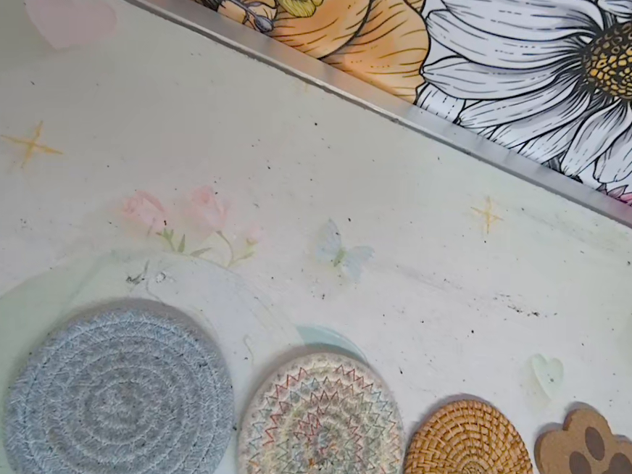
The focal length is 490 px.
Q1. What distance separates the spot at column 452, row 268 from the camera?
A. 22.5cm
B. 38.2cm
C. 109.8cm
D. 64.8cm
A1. B.

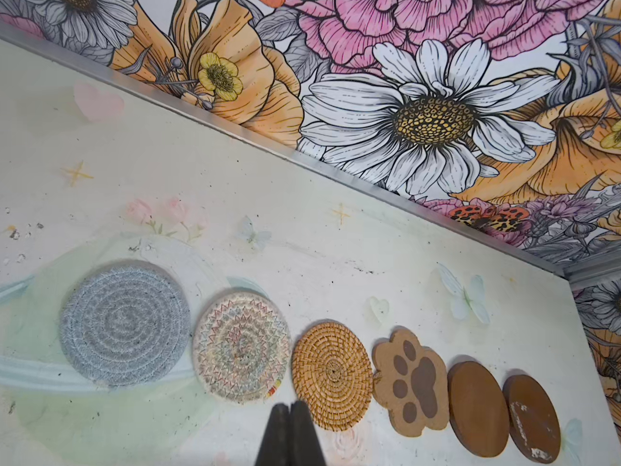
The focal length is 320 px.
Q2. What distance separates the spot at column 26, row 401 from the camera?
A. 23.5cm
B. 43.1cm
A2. A.

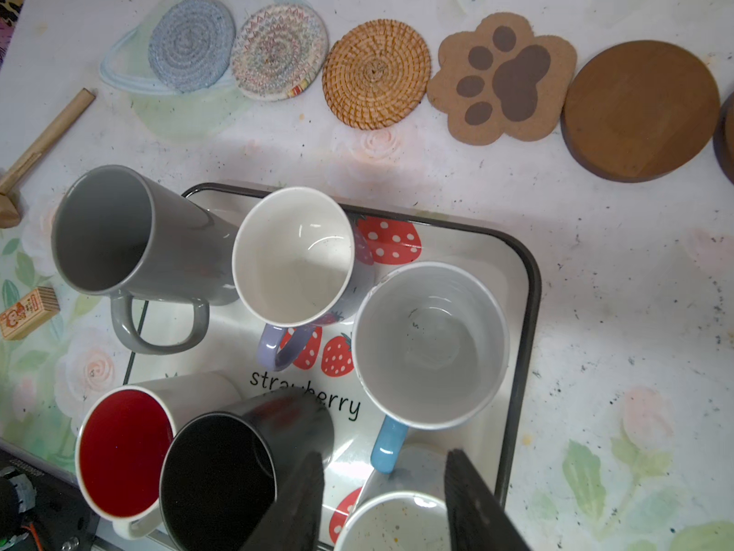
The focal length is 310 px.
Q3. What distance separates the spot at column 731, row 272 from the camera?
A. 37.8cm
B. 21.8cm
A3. B.

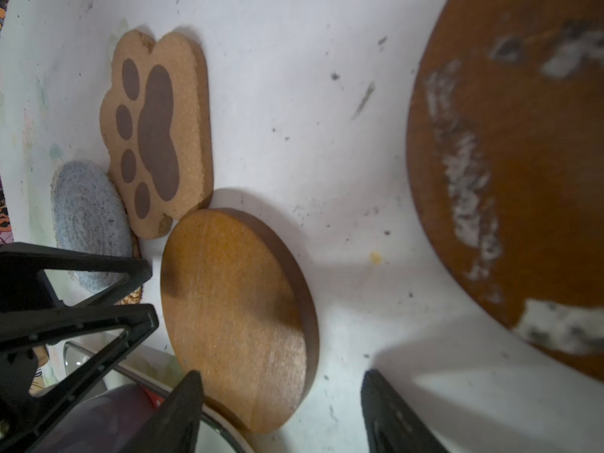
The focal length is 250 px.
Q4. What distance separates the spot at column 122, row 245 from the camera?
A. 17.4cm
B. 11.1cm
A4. A.

